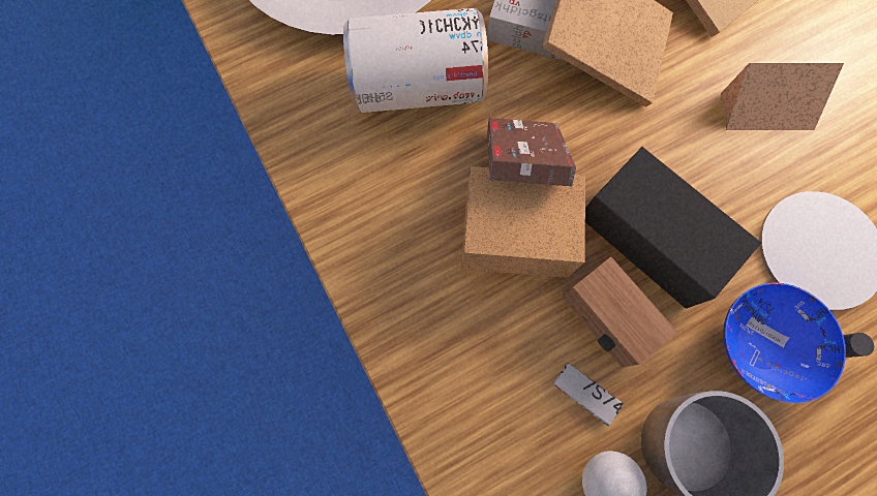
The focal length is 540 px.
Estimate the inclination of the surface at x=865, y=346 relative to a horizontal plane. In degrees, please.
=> 0 degrees
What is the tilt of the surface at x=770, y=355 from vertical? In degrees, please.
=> 90 degrees
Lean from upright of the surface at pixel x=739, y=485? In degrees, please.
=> 5 degrees
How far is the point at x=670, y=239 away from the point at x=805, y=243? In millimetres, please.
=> 138 mm
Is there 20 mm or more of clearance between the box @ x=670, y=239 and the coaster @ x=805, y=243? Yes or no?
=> yes
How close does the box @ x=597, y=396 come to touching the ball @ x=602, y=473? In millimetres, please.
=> 19 mm
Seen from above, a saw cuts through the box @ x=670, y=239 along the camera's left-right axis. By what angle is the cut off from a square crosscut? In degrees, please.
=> 47 degrees
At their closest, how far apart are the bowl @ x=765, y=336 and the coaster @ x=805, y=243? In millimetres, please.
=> 18 mm
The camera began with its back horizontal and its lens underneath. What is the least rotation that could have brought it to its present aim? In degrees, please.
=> 15 degrees
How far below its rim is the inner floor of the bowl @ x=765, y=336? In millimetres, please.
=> 29 mm
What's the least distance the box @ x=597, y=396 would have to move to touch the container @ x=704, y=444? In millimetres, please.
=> 20 mm
